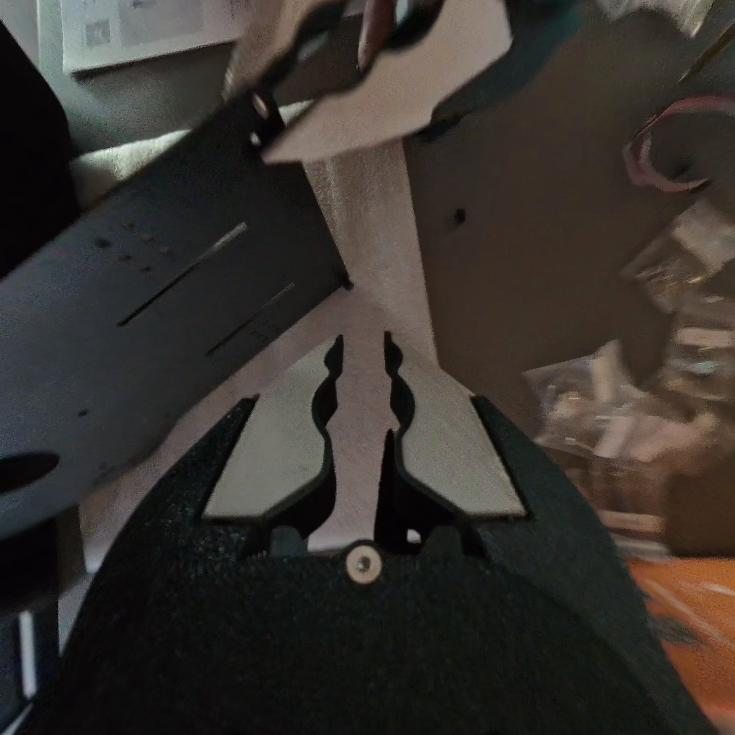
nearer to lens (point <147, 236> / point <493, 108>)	point <147, 236>
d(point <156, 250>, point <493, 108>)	23.4 centimeters
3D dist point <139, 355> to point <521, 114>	27.7 centimeters
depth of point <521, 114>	20.9 centimeters
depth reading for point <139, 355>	14.5 centimeters
